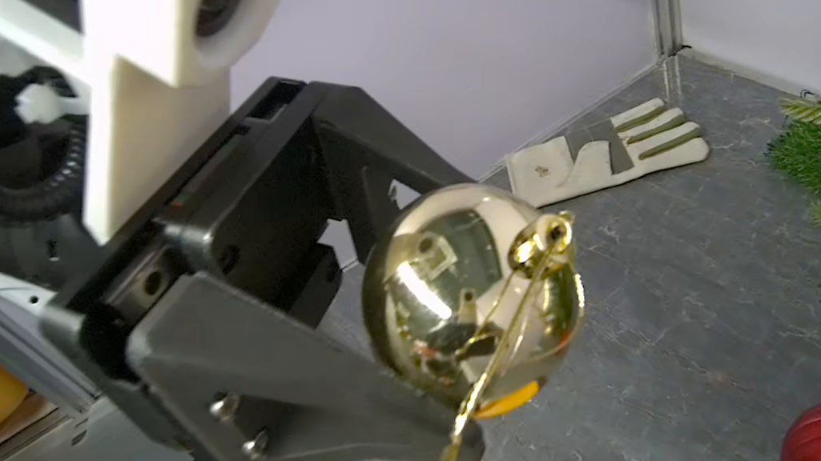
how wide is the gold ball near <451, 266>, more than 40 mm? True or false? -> True
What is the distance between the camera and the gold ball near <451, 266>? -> It's about 126 mm away.
